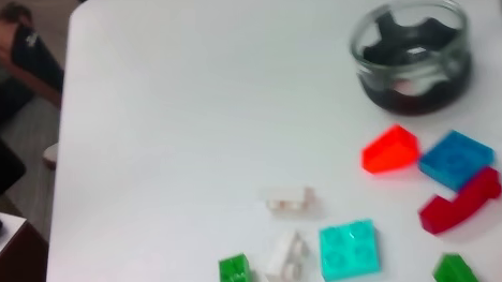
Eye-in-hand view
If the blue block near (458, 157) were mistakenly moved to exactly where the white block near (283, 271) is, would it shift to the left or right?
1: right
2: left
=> 2
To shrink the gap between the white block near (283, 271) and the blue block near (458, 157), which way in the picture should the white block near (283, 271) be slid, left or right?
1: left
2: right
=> 2
